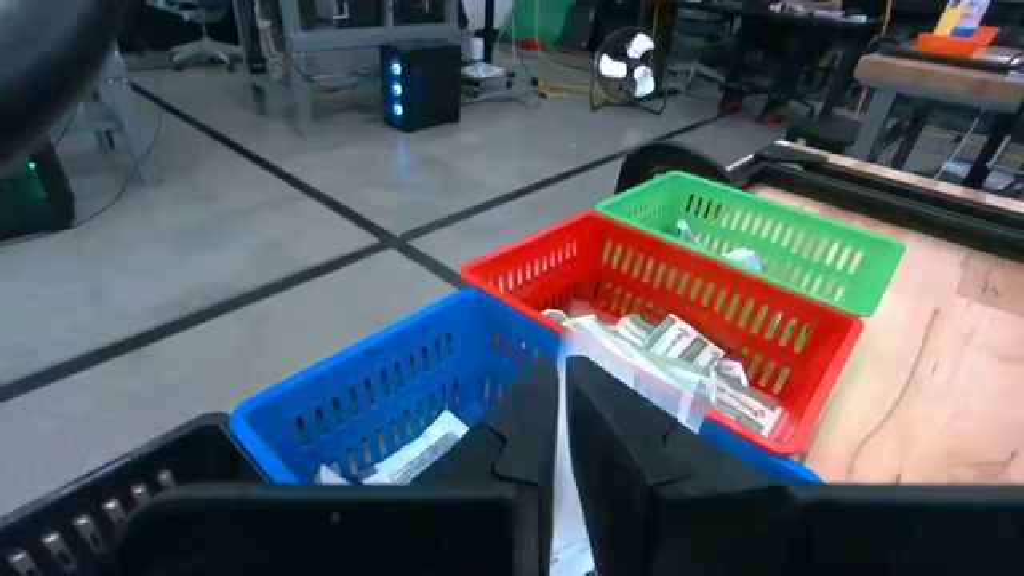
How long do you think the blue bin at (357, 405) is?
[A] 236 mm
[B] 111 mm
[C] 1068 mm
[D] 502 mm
B

